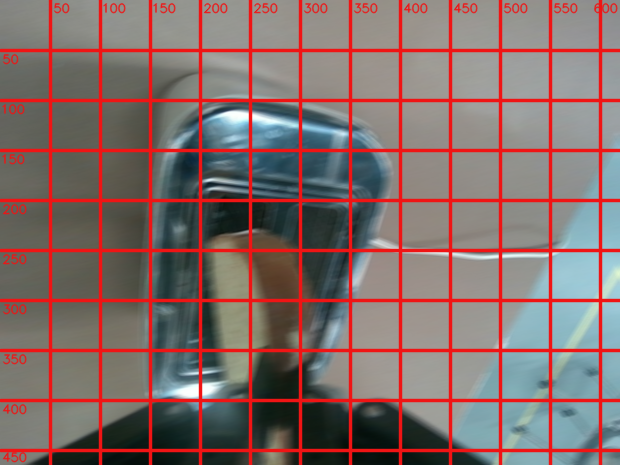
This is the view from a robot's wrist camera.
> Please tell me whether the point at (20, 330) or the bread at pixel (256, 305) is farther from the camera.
I'd go with the point at (20, 330).
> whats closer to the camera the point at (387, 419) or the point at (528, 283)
The point at (387, 419).
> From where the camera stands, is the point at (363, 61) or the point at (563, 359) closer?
That's the point at (363, 61).
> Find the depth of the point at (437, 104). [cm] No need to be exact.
It's 46 centimetres away.
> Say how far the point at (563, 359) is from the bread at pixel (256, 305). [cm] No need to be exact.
The distance is about 327 centimetres.
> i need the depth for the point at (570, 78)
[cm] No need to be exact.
About 51 centimetres from the camera.
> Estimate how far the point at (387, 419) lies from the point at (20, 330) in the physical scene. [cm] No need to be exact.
Straight line: 45 centimetres.
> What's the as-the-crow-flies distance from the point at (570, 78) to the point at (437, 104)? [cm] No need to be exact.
The distance is about 22 centimetres.
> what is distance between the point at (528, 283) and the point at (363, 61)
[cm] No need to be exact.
About 53 centimetres, straight-line.
